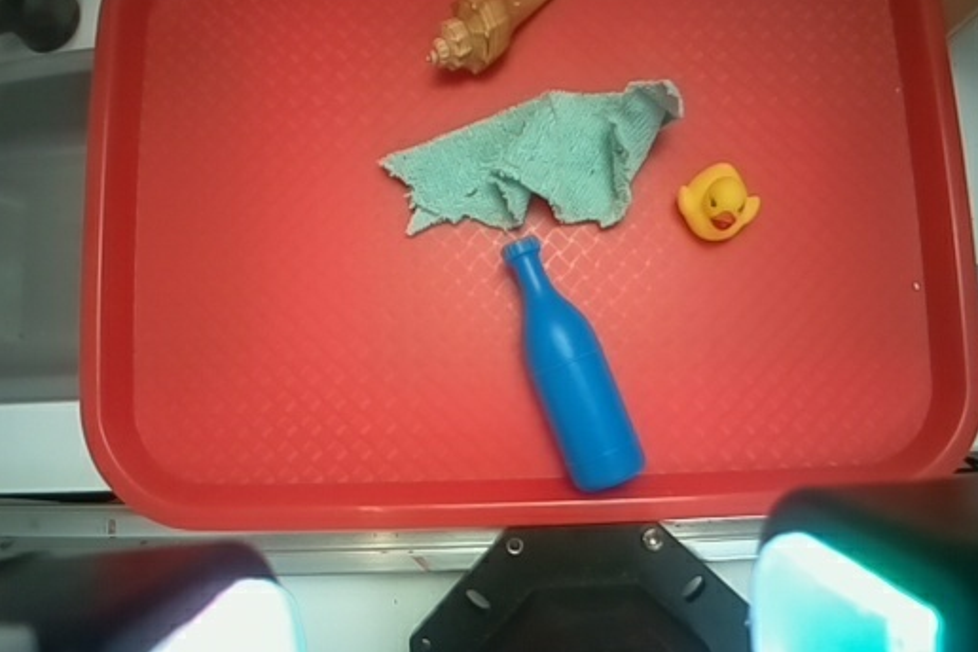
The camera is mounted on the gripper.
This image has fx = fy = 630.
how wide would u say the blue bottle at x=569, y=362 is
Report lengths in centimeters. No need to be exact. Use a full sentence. The width across the blue bottle at x=569, y=362 works out to 3 centimeters.
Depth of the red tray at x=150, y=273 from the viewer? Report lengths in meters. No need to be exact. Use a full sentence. The distance between the lens and the red tray at x=150, y=273 is 0.28 meters.
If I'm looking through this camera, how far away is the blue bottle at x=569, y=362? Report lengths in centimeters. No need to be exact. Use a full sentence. The camera is separated from the blue bottle at x=569, y=362 by 25 centimeters.
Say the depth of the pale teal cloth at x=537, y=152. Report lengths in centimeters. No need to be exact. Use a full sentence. The pale teal cloth at x=537, y=152 appears at a camera distance of 27 centimeters.
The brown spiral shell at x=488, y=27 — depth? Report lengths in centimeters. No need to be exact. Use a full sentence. The z-distance from the camera to the brown spiral shell at x=488, y=27 is 26 centimeters.
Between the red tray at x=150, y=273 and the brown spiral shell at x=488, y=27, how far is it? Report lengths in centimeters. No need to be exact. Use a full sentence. Going straight from the brown spiral shell at x=488, y=27 to the red tray at x=150, y=273 covers 19 centimeters.
